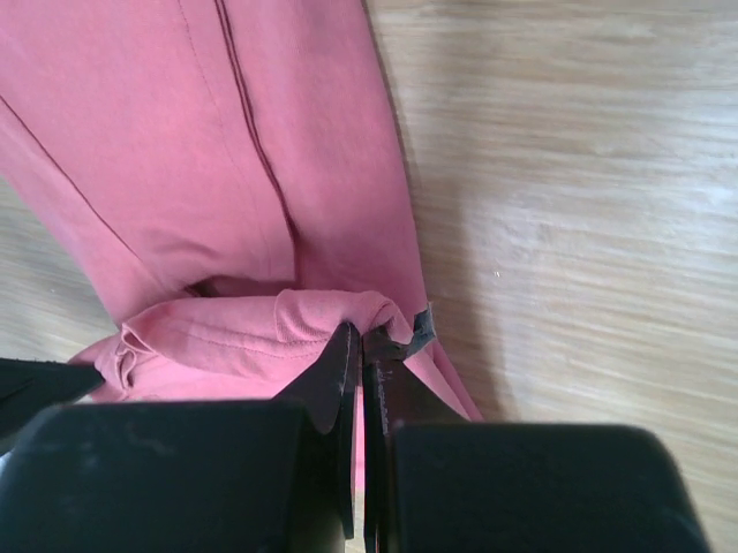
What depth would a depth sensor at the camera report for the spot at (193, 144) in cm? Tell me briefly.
The spot at (193, 144) is at a depth of 20.8 centimeters.
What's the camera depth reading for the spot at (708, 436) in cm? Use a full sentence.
Seen from the camera, the spot at (708, 436) lies at a depth of 19.8 centimeters.
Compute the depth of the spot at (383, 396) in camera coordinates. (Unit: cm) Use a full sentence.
From where the picture was taken, the spot at (383, 396) is about 8.4 centimeters away.
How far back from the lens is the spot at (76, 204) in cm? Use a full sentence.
As far as I can tell, the spot at (76, 204) is 25.5 centimeters from the camera.
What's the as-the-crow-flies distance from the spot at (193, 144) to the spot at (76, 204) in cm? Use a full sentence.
From the spot at (193, 144) to the spot at (76, 204) it is 10.0 centimeters.
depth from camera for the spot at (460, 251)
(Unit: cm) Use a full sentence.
As far as I can tell, the spot at (460, 251) is 19.1 centimeters from the camera.
